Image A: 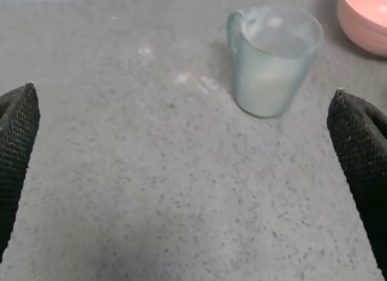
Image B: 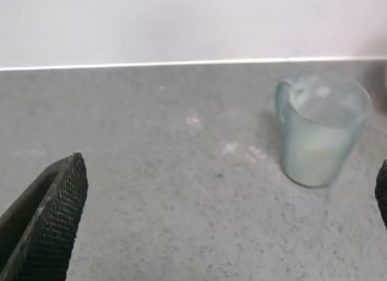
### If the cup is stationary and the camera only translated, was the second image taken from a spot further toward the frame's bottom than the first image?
No.

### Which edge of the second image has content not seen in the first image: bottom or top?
Top.

